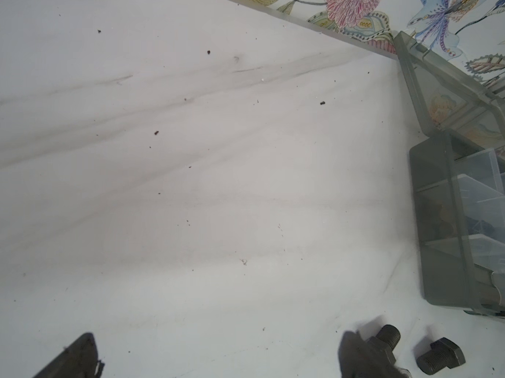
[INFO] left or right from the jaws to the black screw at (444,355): right
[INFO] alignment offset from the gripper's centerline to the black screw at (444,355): 220 mm to the right / 142 mm down
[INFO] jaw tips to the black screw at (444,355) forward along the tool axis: 91 mm
